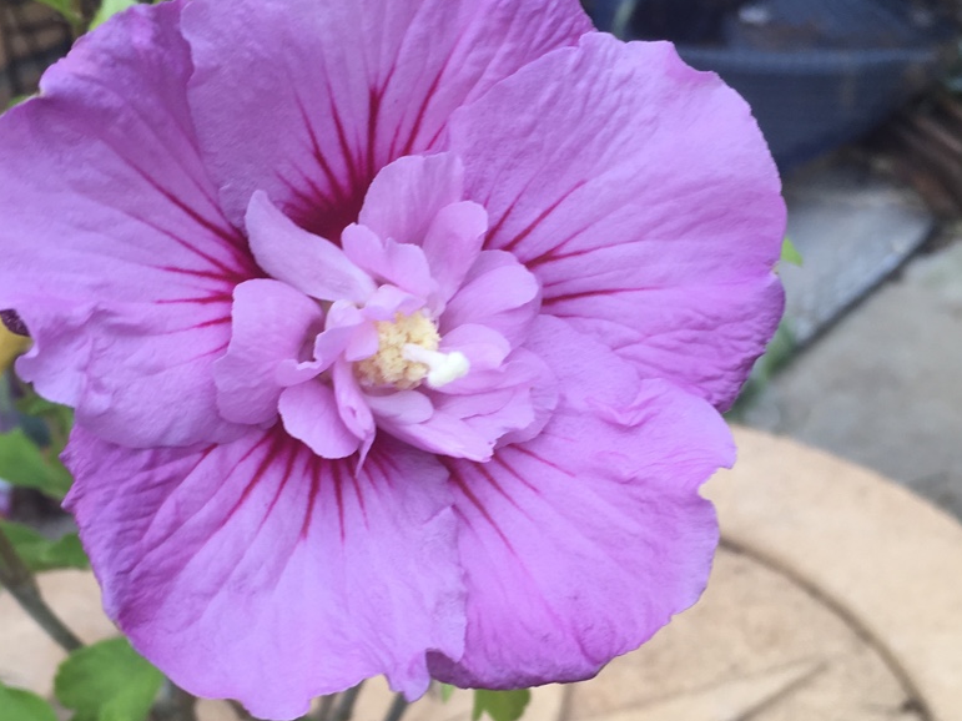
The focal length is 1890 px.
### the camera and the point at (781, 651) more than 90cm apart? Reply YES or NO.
NO.

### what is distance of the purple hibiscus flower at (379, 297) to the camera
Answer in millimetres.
254mm.

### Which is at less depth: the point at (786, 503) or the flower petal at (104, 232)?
The flower petal at (104, 232).

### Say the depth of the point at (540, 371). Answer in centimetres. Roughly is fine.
26cm.

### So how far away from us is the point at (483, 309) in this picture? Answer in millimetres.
258mm.

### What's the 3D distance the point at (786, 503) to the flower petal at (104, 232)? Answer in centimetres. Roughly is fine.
32cm.

